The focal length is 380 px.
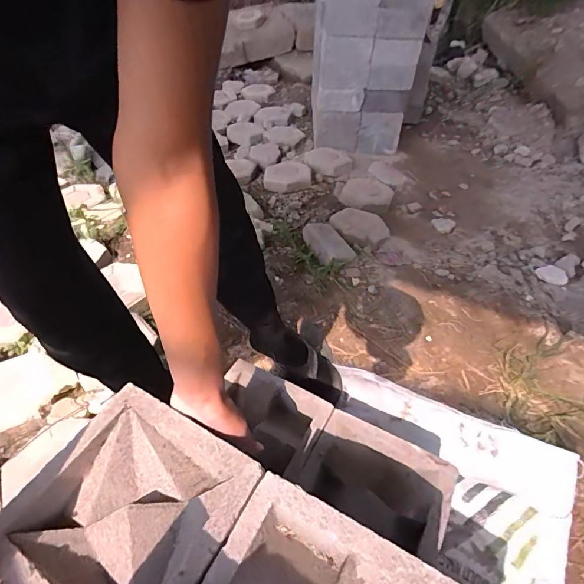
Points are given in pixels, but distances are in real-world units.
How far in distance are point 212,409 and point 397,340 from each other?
0.671 metres

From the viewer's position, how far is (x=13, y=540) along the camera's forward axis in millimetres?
351

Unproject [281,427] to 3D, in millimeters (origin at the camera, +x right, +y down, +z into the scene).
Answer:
(-20, 228, 650)

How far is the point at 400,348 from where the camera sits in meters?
0.984

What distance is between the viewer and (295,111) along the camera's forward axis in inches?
86.65

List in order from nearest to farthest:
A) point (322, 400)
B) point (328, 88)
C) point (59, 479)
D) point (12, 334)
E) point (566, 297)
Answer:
1. point (59, 479)
2. point (322, 400)
3. point (12, 334)
4. point (566, 297)
5. point (328, 88)

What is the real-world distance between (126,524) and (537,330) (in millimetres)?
1125

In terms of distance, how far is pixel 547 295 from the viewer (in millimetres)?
1244

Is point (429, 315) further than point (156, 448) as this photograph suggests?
Yes

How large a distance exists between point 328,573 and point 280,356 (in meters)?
0.536

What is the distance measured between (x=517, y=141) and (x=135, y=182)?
2.139 m

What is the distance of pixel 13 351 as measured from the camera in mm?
944

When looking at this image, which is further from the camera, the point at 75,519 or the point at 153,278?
the point at 75,519

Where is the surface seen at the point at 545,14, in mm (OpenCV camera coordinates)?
(1318, -1452, 2052)

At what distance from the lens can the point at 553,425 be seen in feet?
2.803

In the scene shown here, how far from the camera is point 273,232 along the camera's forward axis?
127.6cm

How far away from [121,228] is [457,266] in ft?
3.789

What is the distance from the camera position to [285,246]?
1234 millimetres

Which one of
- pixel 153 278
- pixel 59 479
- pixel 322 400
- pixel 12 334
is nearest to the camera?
pixel 153 278

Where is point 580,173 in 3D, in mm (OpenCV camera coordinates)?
(1298, -536, 1796)

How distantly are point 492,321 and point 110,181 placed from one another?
148.2 cm

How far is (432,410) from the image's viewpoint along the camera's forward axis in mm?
872
